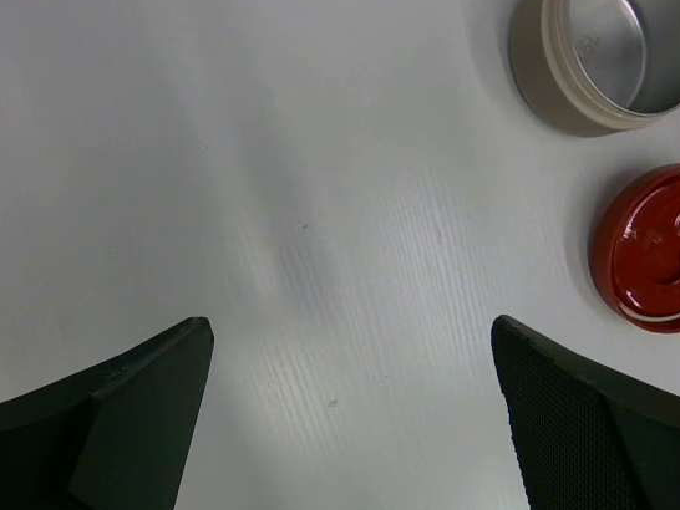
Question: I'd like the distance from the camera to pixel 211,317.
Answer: 272 mm

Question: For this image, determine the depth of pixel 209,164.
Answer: 270 mm

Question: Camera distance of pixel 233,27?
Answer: 272 mm

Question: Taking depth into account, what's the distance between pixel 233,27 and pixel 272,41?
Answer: 22 mm

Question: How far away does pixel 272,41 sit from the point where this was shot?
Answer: 278 mm

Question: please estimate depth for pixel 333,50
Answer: 287 mm

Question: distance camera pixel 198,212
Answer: 269 mm

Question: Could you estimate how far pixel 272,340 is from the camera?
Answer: 281 mm

